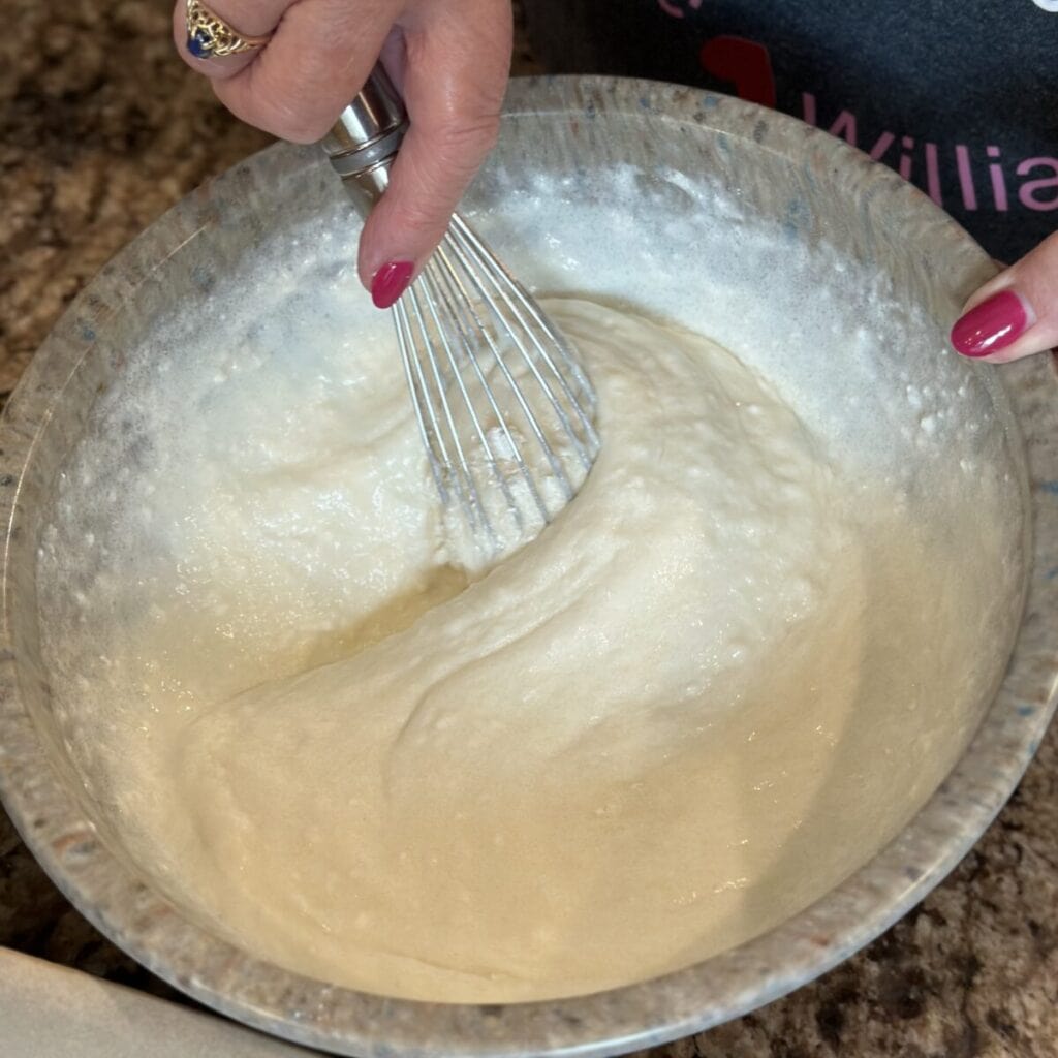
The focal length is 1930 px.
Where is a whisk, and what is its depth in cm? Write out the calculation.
Position in the image: (475, 359)
Endpoints: (361, 92), (542, 524)
Span in pixels = sqrt((542 - 361)^2 + (524 - 92)^2) = 468 px
Physical span: about 13.0 cm
Distance = focal length * physical span / span in pixels = 1930 * 13.0 / 468 = 53.6 cm
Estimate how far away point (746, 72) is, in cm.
59.3
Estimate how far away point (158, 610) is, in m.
0.53
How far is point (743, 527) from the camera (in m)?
0.51
